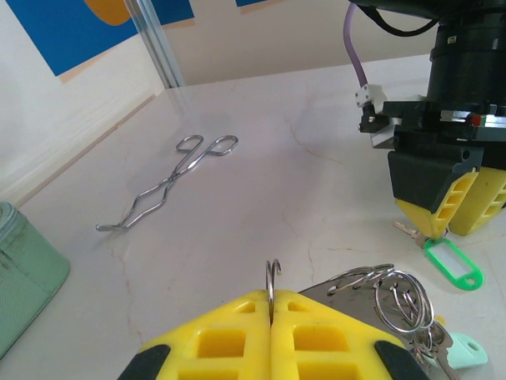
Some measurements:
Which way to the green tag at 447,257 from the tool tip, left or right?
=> Right
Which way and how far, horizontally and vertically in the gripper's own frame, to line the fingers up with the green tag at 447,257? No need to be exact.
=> Right by 5 in, down by 3 in
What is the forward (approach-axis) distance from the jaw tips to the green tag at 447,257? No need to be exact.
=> ~5 in
